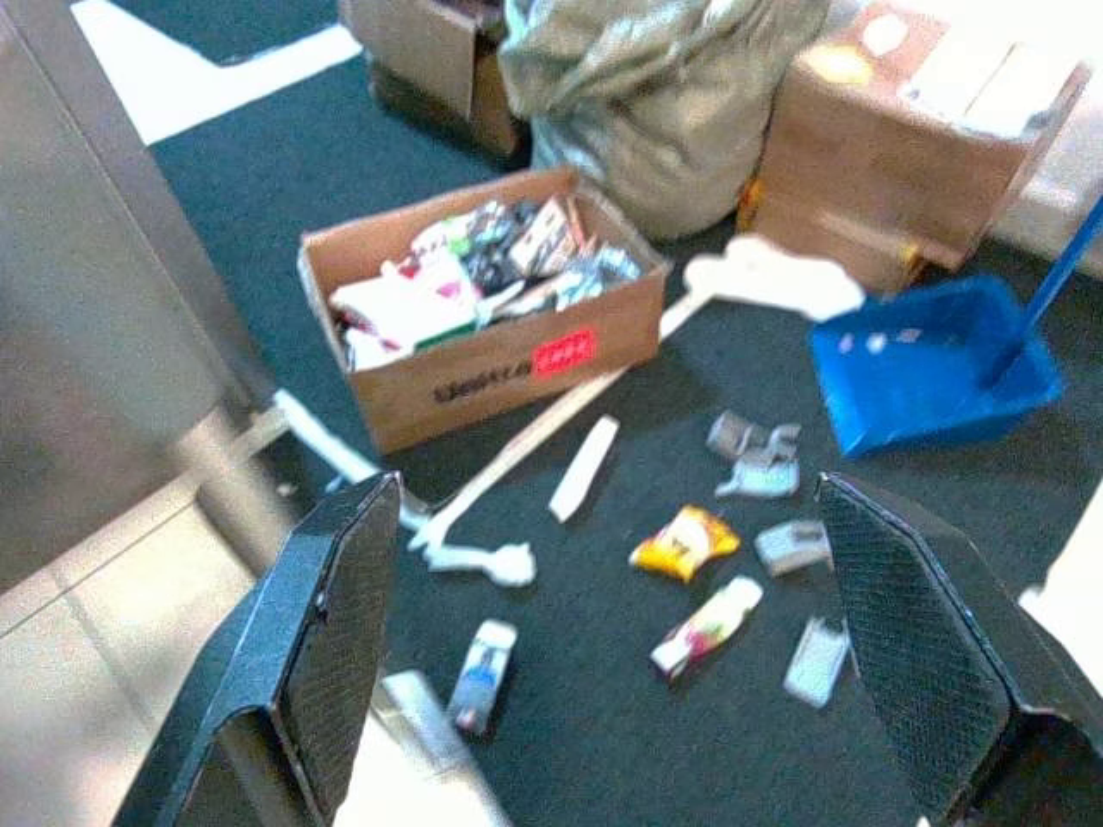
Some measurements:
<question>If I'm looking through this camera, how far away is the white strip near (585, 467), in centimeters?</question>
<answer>96.6</answer>
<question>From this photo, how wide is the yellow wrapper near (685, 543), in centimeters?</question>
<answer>6.5</answer>
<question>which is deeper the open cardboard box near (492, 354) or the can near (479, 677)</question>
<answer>open cardboard box</answer>
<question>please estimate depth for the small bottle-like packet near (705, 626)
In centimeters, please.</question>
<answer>82.5</answer>
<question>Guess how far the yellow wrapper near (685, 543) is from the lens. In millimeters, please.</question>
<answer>870</answer>
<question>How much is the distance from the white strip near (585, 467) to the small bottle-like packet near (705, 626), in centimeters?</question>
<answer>26.4</answer>
